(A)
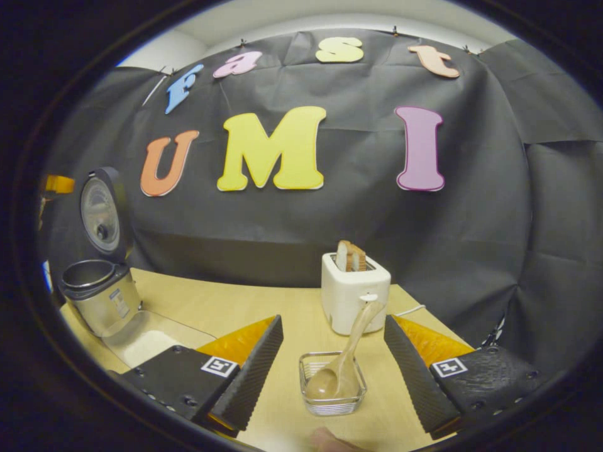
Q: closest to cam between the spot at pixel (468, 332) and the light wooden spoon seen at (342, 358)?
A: Measured from the camera, the closer of the spot at pixel (468, 332) and the light wooden spoon seen at (342, 358) is the light wooden spoon seen at (342, 358).
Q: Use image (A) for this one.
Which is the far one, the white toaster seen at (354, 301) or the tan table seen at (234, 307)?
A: In terms of distance to the camera, between the white toaster seen at (354, 301) and the tan table seen at (234, 307) the larger belongs to the tan table.
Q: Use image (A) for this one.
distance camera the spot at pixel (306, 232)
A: The spot at pixel (306, 232) sits 0.585 m from the camera.
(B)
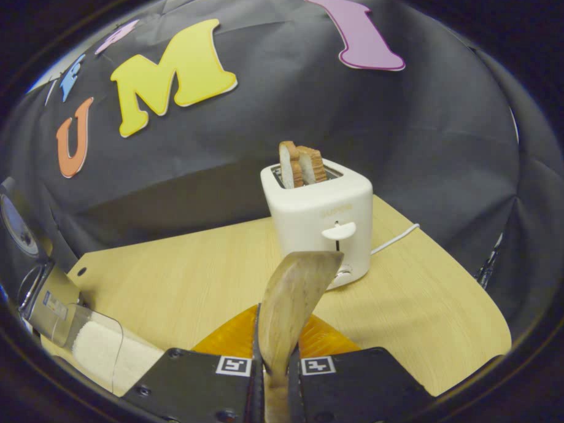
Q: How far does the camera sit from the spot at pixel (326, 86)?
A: The camera sees the spot at pixel (326, 86) at a depth of 0.310 m.
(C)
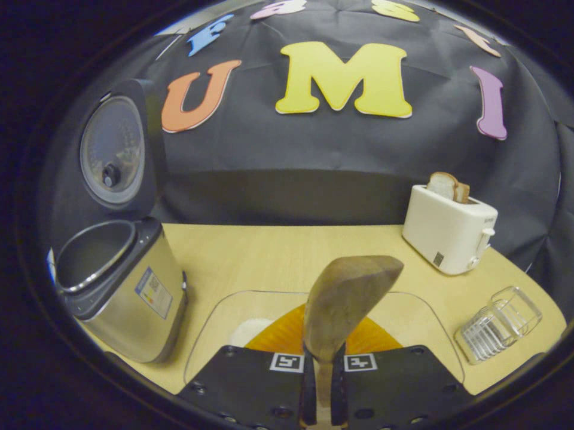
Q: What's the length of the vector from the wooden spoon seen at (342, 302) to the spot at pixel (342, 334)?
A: The Euclidean distance from the wooden spoon seen at (342, 302) to the spot at pixel (342, 334) measures 0.021 m.
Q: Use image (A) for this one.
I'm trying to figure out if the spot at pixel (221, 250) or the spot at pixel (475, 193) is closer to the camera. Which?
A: Looking at the spot at pixel (221, 250) and the spot at pixel (475, 193), what sits nearer the lens is the spot at pixel (475, 193).
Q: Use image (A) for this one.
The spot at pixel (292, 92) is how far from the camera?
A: In camera coordinates, the spot at pixel (292, 92) has a depth of 0.575 m.
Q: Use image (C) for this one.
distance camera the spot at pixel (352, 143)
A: The distance between the camera and the spot at pixel (352, 143) comes out to 0.439 m.
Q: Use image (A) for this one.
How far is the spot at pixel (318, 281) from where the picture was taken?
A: From where the picture was taken, the spot at pixel (318, 281) is about 0.617 m away.
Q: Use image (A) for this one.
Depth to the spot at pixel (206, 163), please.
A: The distance between the lens and the spot at pixel (206, 163) is 0.635 m.
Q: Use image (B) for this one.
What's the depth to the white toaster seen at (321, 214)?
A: The white toaster seen at (321, 214) has a depth from the camera of 0.196 m.
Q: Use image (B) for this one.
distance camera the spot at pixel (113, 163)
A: Measured from the camera, the spot at pixel (113, 163) is 0.404 m away.
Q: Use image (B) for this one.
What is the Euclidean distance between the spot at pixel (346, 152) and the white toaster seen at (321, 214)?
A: Taking depth into account, the spot at pixel (346, 152) and the white toaster seen at (321, 214) are 0.263 m apart.
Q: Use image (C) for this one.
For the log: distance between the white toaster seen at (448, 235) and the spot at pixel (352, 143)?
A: The 3D distance between the white toaster seen at (448, 235) and the spot at pixel (352, 143) comes to 0.324 m.
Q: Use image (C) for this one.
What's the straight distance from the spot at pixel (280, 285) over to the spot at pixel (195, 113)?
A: The spot at pixel (195, 113) lies at a distance from the spot at pixel (280, 285) of about 0.608 m.
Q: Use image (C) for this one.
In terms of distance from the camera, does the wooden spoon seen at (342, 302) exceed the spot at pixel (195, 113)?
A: No.
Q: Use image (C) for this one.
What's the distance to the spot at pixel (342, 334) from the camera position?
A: The distance between the camera and the spot at pixel (342, 334) comes out to 0.069 m.
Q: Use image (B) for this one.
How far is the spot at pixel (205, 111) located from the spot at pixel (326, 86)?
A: Between the spot at pixel (205, 111) and the spot at pixel (326, 86), the distance is 0.241 m.
